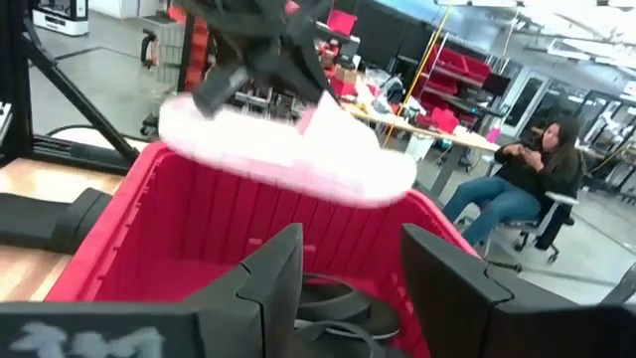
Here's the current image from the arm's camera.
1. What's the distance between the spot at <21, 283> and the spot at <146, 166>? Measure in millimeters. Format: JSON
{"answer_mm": 244}
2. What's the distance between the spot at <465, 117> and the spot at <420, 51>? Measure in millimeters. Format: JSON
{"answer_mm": 1243}
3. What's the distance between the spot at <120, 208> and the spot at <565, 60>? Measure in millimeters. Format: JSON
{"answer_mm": 6117}
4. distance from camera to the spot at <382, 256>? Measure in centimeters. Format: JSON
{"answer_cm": 58.8}
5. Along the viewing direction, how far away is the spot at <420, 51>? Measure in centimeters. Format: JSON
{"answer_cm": 441.8}
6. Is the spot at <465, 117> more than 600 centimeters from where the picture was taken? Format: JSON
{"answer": false}
